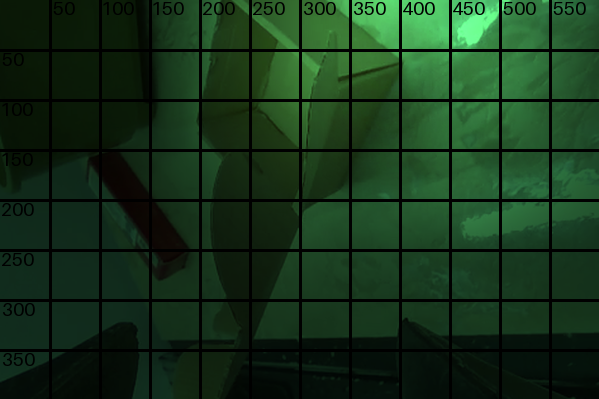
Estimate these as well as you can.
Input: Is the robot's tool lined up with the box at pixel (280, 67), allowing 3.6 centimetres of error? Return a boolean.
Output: False
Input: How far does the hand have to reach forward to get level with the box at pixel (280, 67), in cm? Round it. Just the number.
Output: 27
